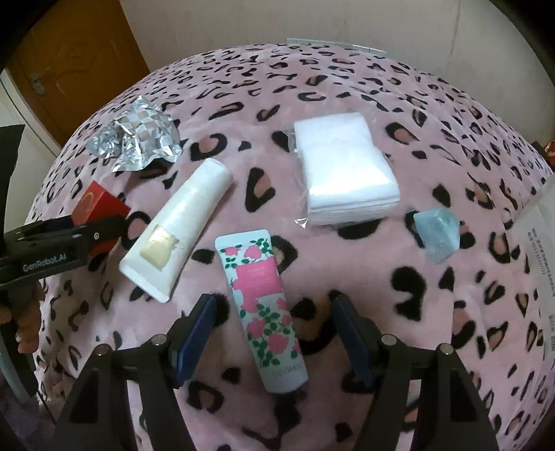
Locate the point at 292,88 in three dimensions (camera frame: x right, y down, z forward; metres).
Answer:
(0.023, -0.183, 0.211)

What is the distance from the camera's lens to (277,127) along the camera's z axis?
0.18 meters

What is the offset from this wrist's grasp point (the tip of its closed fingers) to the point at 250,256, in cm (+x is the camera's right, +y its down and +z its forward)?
(-1.5, -2.6, 0.2)

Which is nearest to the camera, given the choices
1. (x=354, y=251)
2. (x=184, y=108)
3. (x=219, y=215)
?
(x=354, y=251)

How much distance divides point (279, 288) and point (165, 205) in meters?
0.10

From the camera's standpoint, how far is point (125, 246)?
15.4cm

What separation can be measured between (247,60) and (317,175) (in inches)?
15.30

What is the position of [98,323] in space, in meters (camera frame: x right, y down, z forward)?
(-0.153, 0.073, 0.129)

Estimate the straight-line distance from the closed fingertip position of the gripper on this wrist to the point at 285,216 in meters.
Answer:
0.06

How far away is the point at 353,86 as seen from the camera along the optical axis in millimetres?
216

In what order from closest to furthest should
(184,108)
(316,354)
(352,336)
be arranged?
(352,336) → (316,354) → (184,108)

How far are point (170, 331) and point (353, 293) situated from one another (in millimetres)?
101

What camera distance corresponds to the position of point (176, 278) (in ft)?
0.44

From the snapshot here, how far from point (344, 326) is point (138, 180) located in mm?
215

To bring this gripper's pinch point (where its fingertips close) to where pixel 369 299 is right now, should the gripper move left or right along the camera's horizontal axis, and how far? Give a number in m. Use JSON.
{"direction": "right", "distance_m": 0.056}

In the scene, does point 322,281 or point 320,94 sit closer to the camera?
point 322,281

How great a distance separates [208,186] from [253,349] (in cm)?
10.8

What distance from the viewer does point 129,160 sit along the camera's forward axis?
157mm

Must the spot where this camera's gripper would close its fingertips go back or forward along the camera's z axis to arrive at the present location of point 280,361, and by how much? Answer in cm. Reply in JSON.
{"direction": "back", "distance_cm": 3.4}

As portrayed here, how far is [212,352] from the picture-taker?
11.0 cm

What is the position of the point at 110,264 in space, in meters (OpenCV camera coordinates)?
(-0.145, 0.022, 0.149)

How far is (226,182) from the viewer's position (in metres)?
0.15

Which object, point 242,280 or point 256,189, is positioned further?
point 256,189

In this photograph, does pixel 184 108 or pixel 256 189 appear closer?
pixel 256 189

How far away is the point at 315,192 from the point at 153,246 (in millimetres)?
110

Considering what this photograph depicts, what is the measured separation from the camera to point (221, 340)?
4.42 inches

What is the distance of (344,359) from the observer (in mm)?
104
